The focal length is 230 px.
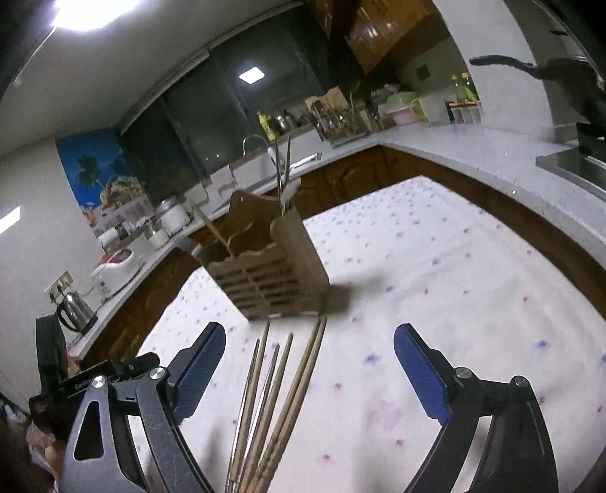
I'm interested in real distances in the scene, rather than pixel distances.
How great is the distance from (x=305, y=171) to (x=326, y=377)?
46.18 inches

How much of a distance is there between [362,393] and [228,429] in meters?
0.154

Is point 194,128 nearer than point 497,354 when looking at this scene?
No

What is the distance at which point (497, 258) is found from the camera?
21.6 centimetres

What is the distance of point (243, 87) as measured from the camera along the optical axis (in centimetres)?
155.1

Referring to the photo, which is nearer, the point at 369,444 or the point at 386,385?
the point at 369,444

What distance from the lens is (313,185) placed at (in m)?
1.273

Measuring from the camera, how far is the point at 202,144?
1.816 meters

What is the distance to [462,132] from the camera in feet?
1.911

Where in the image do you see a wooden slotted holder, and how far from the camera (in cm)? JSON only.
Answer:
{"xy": [272, 273], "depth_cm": 28.2}

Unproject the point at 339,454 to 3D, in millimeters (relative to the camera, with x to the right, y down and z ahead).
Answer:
(26, 160, 141)

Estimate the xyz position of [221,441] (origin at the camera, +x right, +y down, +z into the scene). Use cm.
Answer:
(-9.5, 20.0, 18.6)

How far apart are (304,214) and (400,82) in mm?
1420

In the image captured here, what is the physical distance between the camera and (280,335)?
304mm

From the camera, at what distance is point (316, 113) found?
4.428ft

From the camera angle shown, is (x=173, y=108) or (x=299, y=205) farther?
(x=173, y=108)

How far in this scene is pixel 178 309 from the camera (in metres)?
0.530

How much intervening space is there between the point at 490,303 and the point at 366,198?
0.449 meters
